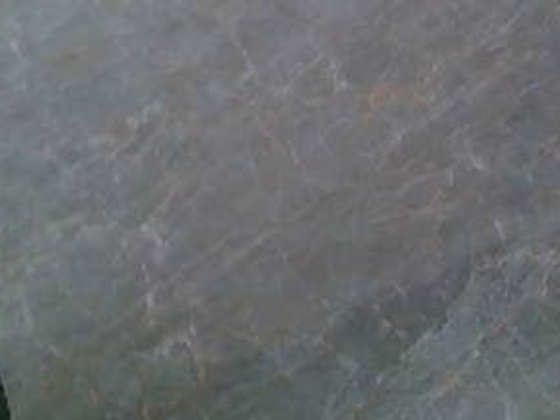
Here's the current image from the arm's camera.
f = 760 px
Give me the direct distance from the surface at <150, 51> to the surface at <28, 251>.
Options: 16 cm | 7 cm | 23 cm | 11 cm
16 cm
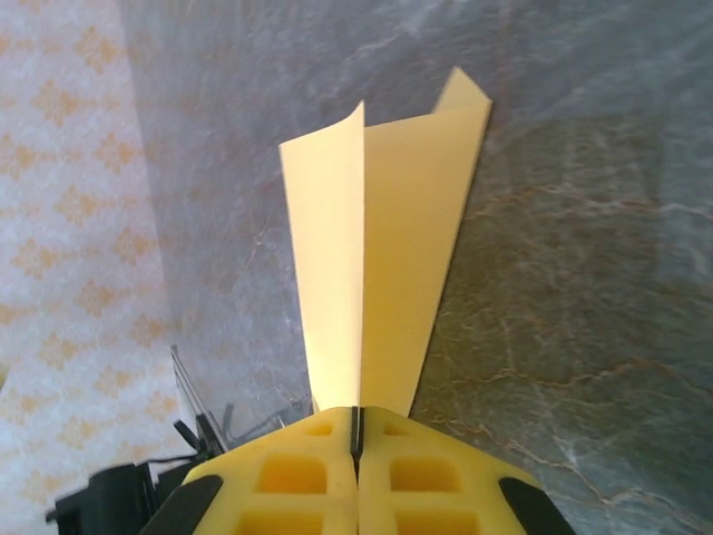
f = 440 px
Give me the direct distance from the surface at <169, 126> to the surface at <312, 134>.
Options: 62 cm | 267 cm | 30 cm | 129 cm
30 cm
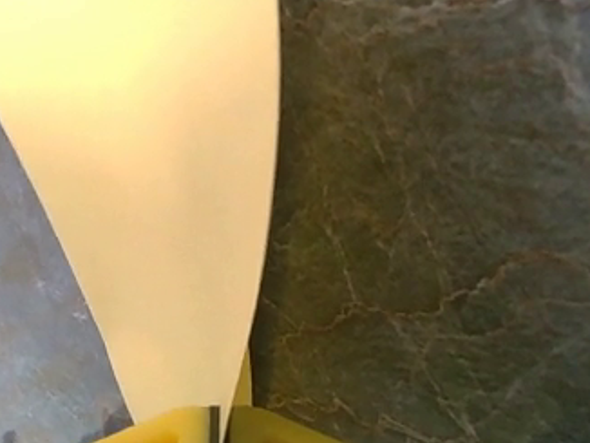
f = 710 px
Give me the direct distance from the surface at <212, 47> to the surface at <333, 203>.
Options: 3 cm | 6 cm
3 cm
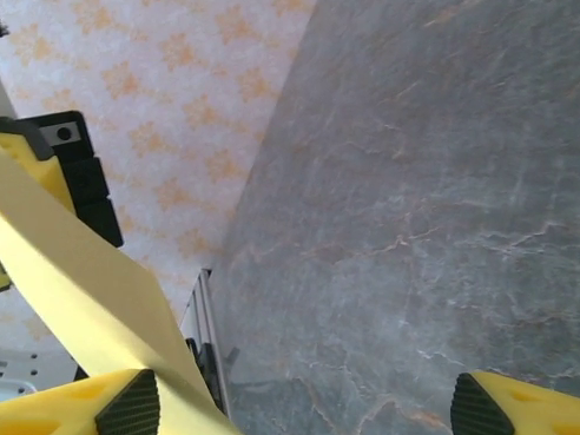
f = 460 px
Give me the direct distance from the surface at <172, 422> to the surface at <78, 48>.
Options: 68 cm | 44 cm
68 cm
